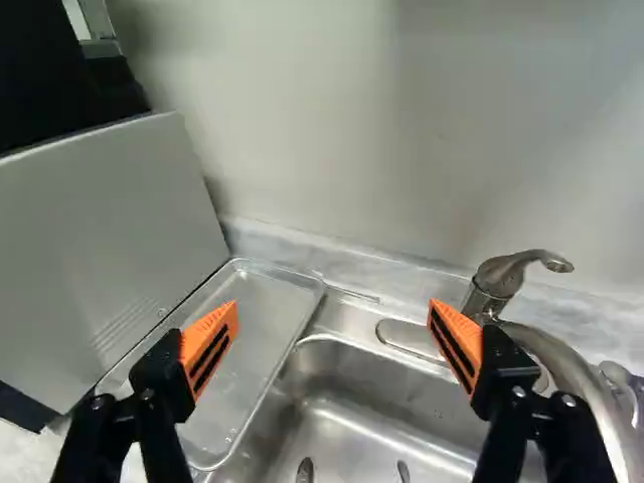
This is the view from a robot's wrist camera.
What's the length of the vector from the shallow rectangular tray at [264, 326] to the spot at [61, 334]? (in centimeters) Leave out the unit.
26.2
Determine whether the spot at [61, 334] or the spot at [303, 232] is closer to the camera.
spot at [61, 334]
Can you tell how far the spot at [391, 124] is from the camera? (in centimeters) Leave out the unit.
32.9
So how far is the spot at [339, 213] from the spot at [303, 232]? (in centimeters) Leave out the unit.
9.7
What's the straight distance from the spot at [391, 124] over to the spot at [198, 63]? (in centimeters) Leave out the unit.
32.1
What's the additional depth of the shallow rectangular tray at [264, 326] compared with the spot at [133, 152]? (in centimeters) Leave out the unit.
12.6
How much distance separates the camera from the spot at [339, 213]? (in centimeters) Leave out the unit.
44.8
